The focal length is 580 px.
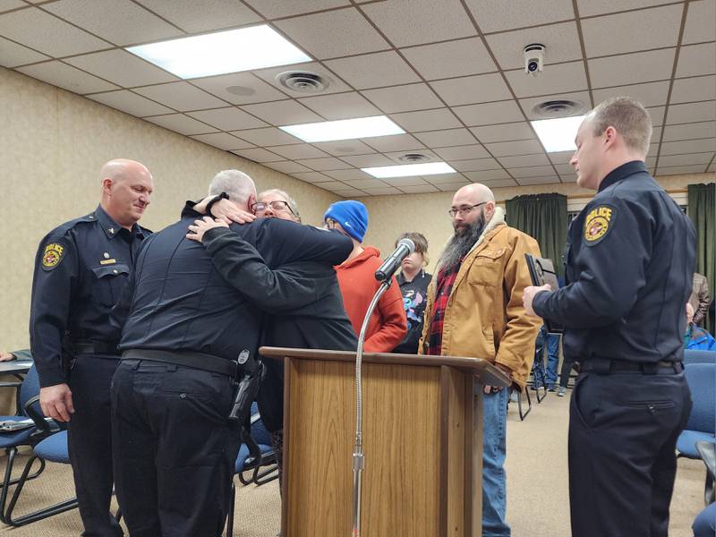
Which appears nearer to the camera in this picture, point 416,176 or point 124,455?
point 124,455

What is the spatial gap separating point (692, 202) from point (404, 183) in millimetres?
3757

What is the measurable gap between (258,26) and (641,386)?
10.1 feet

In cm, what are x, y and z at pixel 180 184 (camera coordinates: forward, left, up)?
(595, 184, 87)

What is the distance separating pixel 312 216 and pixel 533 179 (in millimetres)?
3141

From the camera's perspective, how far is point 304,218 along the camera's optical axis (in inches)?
322

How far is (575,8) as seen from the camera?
10.6 ft

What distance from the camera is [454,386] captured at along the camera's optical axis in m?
1.31

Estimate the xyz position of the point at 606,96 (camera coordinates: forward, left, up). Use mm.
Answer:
(4578, -1975, 1370)

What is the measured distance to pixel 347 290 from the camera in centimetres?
245

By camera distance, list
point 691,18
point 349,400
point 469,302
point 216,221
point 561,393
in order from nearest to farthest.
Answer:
point 349,400
point 216,221
point 469,302
point 691,18
point 561,393

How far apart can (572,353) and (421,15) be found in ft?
8.25

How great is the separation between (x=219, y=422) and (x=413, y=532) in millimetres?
589

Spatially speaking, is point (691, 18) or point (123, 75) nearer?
point (691, 18)

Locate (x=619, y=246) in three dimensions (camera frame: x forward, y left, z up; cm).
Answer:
(136, -62, 5)

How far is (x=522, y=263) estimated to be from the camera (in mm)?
2156

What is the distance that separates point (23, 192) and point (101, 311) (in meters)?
2.91

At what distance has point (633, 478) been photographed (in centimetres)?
135

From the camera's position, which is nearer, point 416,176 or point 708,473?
point 708,473

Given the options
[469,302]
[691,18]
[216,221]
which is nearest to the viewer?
[216,221]

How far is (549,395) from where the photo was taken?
22.8ft

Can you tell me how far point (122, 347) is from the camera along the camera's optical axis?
5.34 ft

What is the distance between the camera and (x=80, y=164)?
15.9ft
